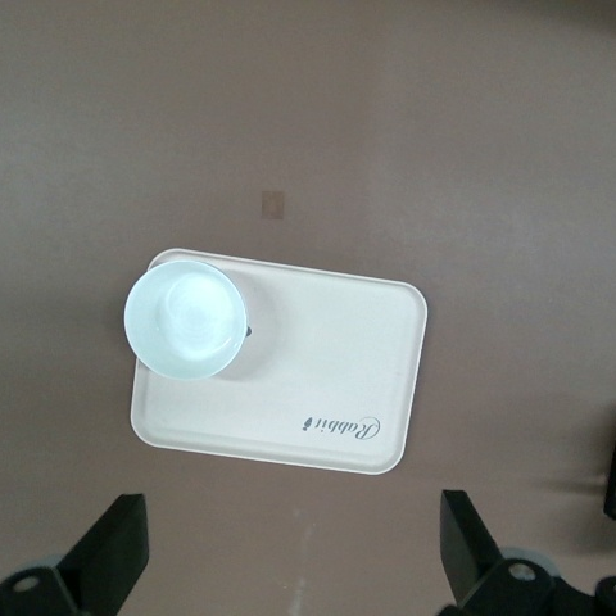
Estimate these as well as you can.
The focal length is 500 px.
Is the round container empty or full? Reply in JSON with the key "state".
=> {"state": "empty"}
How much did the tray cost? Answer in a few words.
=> Can't tell from the photo.
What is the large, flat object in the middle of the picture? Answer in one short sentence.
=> It is a white rectangular tray with rounded corners.
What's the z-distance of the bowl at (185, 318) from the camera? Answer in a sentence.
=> I'd say 52.7 cm.
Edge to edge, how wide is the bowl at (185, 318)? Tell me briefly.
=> 11.8 cm wide.
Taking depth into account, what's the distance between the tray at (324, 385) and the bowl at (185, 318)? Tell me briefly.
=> roughly 16.8 cm
